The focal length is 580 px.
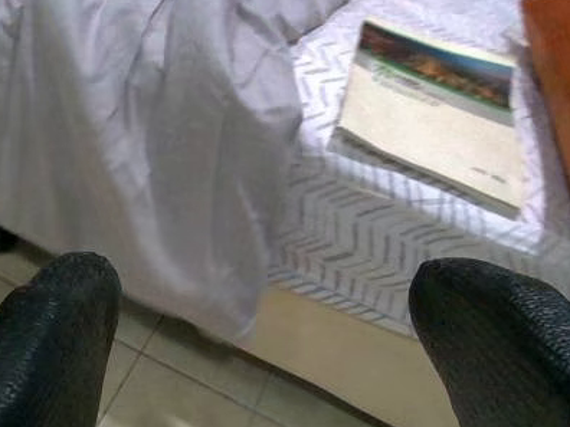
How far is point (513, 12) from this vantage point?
1.034 meters

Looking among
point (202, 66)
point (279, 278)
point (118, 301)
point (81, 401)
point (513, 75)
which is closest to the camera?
point (81, 401)

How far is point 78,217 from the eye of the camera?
608 mm

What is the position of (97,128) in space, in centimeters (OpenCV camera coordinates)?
(-18.6, -8.4, 56.4)

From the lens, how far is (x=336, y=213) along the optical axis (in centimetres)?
60.7

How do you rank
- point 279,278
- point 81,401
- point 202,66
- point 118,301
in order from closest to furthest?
point 81,401 < point 118,301 < point 202,66 < point 279,278

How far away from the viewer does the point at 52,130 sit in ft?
1.933

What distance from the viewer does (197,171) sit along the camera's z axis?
22.53 inches

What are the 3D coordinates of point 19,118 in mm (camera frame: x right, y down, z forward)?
(-281, -101, 596)

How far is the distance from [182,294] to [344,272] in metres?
0.179

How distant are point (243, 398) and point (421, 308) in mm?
787

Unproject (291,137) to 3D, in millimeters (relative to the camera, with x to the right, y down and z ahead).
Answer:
(5, -73, 568)

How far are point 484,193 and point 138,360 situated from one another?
0.527m

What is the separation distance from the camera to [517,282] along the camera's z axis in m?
0.082

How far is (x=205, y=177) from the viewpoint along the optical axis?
0.572m

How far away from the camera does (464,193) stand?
0.594 metres

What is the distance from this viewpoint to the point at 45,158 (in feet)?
1.955

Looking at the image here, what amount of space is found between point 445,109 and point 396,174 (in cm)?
14.3

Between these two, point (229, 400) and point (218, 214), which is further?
point (229, 400)

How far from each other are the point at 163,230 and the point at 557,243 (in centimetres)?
38.9

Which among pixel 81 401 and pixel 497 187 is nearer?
pixel 81 401

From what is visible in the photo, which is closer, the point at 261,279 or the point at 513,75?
the point at 261,279

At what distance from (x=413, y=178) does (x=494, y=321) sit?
0.522m
